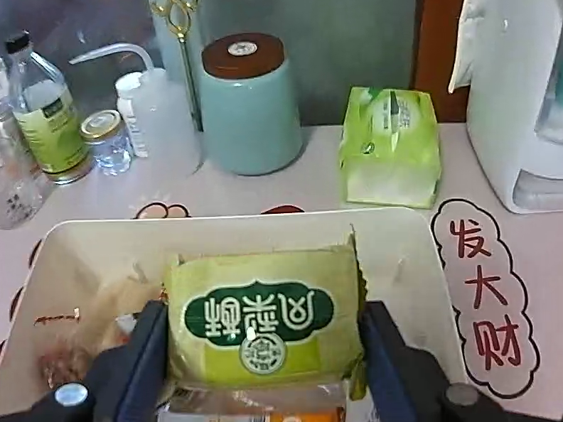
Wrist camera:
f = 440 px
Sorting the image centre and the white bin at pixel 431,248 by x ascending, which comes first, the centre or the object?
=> the centre
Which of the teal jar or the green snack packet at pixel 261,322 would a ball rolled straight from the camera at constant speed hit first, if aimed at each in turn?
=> the green snack packet
